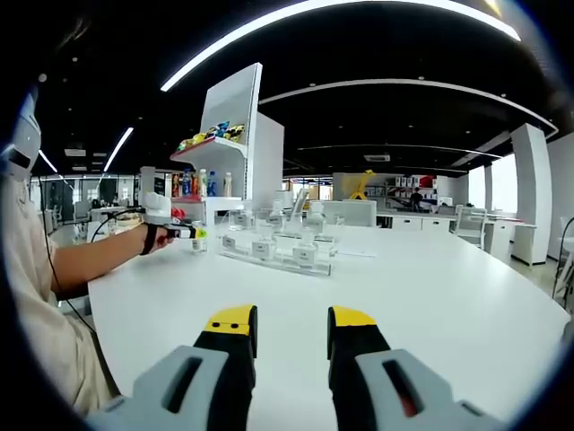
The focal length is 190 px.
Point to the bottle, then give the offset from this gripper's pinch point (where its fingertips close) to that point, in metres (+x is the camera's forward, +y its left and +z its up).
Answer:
(199,240), offset (0.368, 0.284, -0.014)

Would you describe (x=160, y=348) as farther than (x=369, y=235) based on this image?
No

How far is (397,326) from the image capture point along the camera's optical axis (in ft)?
0.635

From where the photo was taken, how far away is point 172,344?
0.144 m

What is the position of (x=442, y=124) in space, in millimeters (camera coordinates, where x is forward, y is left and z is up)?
(2721, -3113, 1922)

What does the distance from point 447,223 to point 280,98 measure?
3276 millimetres

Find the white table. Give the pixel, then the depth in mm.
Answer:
(430, 296), 252 mm

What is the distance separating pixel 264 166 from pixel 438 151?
15.454 feet

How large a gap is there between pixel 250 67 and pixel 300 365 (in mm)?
1825

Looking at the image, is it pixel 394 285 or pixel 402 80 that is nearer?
pixel 394 285

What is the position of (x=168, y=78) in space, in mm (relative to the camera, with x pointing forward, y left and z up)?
(1652, 1741, 1895)

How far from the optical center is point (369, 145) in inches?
181.22

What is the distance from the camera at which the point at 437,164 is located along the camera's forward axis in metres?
4.319

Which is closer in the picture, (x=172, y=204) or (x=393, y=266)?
(x=393, y=266)

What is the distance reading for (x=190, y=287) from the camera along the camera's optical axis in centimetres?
29.3

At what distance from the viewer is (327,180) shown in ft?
18.280

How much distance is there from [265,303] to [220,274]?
15.0 centimetres

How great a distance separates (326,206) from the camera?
50.99 inches

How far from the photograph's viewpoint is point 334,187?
17.972ft
